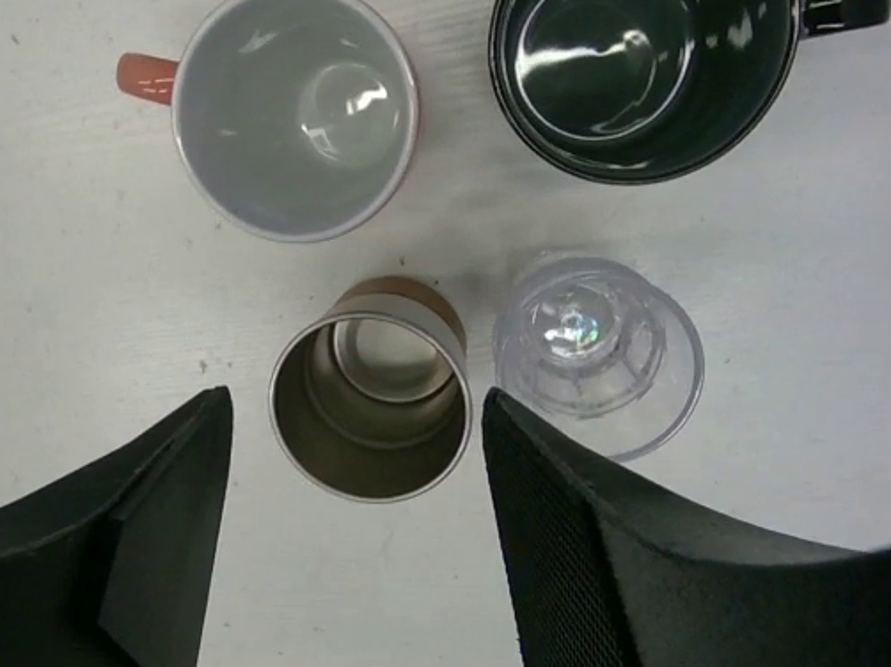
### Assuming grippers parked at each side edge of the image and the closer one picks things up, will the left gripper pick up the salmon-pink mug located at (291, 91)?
yes

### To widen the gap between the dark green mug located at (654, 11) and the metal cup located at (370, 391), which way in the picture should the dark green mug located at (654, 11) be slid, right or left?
right

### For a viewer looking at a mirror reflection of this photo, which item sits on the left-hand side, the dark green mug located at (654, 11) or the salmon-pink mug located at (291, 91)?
the dark green mug

